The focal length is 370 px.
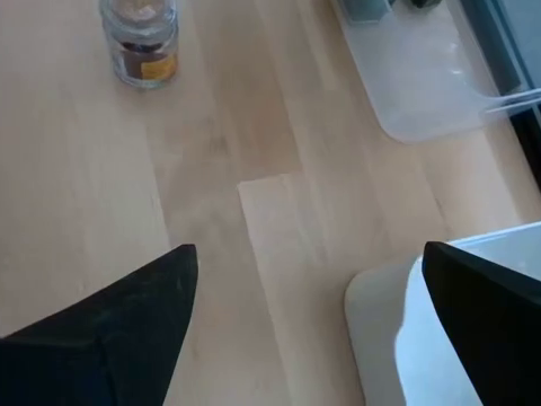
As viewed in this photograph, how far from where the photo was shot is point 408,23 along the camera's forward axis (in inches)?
11.95

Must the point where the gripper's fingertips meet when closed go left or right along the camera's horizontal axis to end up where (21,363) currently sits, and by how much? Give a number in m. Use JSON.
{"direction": "left", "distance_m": 0.041}

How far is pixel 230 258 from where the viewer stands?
22.2cm

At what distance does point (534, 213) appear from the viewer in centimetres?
28.6

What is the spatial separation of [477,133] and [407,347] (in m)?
0.18

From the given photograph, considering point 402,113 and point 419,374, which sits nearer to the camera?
point 419,374

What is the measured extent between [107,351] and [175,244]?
15.8 centimetres

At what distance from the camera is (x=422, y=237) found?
0.26 m

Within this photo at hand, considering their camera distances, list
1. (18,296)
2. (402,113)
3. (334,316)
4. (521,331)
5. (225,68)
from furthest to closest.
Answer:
1. (402,113)
2. (225,68)
3. (334,316)
4. (18,296)
5. (521,331)

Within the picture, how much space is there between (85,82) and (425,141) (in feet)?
0.80

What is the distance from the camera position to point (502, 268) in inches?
3.33

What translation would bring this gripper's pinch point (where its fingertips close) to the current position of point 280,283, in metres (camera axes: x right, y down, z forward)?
(-0.005, 0.031, 0.116)

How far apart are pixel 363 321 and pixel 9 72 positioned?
254mm

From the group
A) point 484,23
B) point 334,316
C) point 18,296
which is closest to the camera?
point 18,296

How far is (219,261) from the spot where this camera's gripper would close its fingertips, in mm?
119

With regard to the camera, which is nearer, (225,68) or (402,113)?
(225,68)

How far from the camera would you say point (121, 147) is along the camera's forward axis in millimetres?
223

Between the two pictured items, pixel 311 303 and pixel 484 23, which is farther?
pixel 484 23

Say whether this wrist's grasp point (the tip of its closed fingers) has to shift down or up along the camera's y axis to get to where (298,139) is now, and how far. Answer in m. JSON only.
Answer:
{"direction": "up", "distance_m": 0.063}

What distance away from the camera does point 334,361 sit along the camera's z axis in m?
0.22

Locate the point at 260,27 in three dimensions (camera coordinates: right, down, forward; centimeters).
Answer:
(-0.7, -13.0, 26.9)

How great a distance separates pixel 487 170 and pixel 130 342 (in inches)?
11.78

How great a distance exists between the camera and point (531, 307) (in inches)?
2.63

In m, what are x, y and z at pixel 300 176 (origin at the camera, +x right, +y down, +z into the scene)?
(0.020, -0.018, 0.247)

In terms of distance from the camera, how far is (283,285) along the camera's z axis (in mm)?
225

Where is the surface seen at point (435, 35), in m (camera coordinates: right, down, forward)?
(0.141, -0.142, 0.307)

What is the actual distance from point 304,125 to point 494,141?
0.536ft
